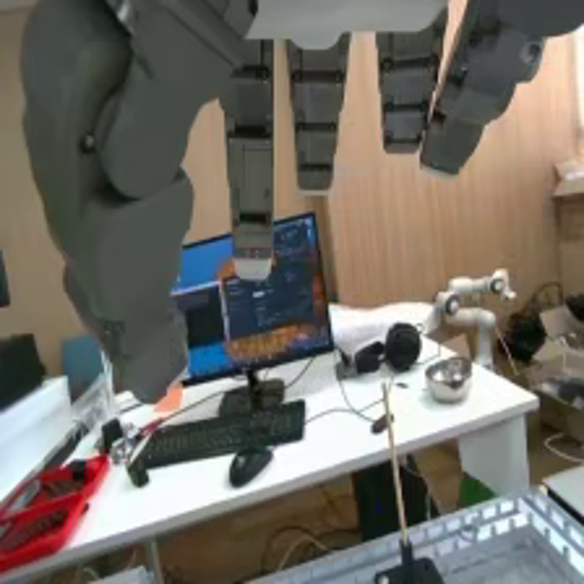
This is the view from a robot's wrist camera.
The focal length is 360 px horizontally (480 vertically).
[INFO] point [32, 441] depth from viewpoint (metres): 1.065
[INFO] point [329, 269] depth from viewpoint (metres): 2.682
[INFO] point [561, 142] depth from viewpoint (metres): 2.826
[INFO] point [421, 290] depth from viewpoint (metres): 2.653
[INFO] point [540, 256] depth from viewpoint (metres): 2.873
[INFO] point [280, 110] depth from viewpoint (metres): 2.644
